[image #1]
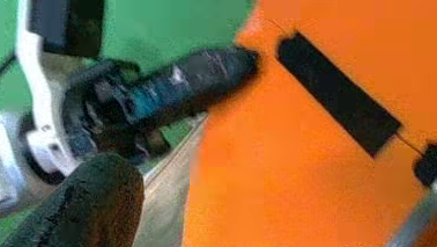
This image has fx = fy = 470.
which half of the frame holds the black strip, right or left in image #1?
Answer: right
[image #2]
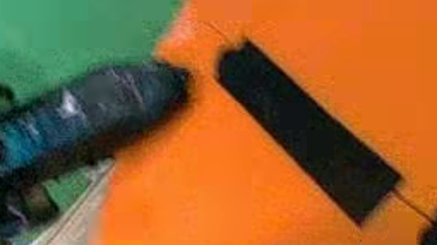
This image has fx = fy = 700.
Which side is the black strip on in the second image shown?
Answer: right
